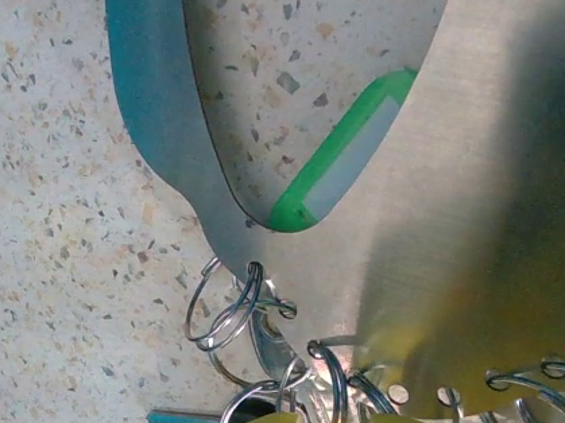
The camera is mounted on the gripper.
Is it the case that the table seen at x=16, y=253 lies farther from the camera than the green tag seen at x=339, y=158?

yep

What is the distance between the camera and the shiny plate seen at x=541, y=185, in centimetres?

8 centimetres

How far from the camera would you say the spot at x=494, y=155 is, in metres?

0.08 metres

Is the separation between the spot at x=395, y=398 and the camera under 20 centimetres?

yep

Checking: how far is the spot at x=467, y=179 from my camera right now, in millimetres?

84 millimetres

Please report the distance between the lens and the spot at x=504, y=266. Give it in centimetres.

8 centimetres

